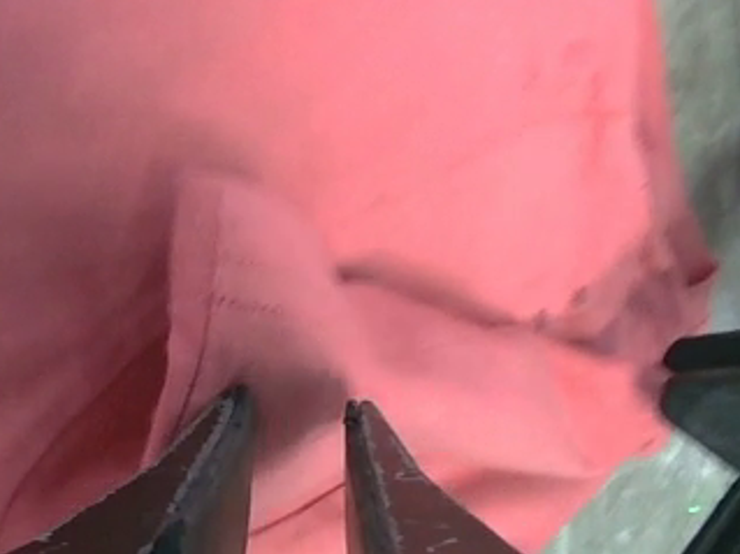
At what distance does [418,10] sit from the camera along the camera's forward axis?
0.20 m

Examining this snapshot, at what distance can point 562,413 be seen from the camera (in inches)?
10.05

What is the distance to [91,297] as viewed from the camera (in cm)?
16.7

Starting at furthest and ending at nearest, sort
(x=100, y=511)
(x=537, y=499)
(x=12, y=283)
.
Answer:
(x=537, y=499)
(x=12, y=283)
(x=100, y=511)

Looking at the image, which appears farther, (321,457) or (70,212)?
(321,457)

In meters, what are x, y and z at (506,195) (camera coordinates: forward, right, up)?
(0.233, 0.034, 0.020)

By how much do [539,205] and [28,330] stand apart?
13.7cm

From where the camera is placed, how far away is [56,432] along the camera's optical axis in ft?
0.55

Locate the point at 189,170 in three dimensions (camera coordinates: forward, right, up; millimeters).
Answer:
(171, -34, 20)

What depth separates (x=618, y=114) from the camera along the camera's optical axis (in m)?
0.26

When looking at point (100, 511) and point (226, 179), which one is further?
point (226, 179)

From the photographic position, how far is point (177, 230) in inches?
6.72

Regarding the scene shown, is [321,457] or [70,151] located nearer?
[70,151]

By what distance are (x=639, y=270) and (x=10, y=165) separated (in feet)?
0.64

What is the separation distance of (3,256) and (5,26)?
3.9cm

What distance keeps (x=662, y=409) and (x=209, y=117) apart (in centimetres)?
14.4

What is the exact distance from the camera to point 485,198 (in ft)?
0.74

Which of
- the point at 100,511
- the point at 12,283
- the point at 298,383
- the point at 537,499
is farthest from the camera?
the point at 537,499

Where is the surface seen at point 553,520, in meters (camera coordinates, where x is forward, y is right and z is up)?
(0.292, 0.059, -0.078)

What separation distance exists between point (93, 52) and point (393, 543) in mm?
108

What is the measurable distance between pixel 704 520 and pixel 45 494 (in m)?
0.33

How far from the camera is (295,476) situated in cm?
19.8

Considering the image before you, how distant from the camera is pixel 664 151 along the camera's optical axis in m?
0.31
